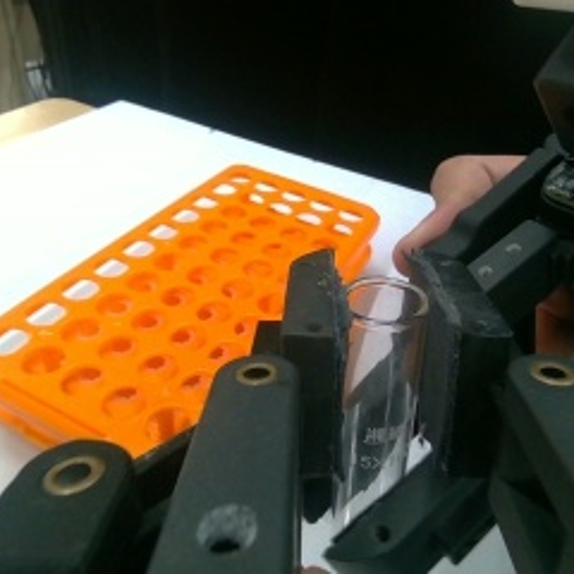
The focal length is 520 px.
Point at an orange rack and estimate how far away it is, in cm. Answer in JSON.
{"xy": [89, 364], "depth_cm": 23.0}
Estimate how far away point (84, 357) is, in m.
0.233
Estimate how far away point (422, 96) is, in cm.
101.3
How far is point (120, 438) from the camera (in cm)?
20.2
